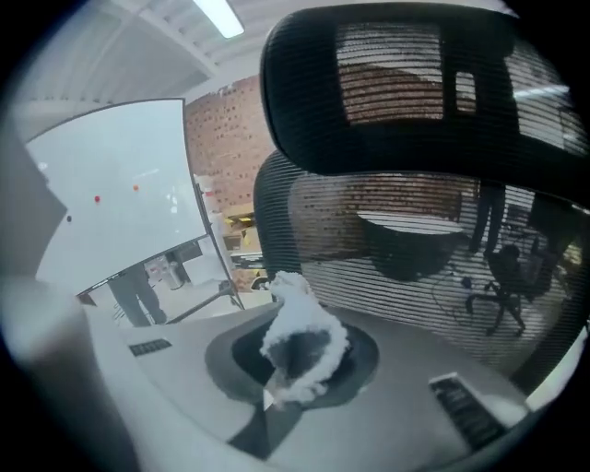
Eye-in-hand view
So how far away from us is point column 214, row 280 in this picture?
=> ~5.3 feet.
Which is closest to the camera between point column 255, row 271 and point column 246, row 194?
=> Point column 255, row 271.
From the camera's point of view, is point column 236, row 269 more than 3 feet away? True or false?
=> True.
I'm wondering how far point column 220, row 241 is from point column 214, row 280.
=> ~2.0 feet.
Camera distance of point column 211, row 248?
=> ~4.8 feet.
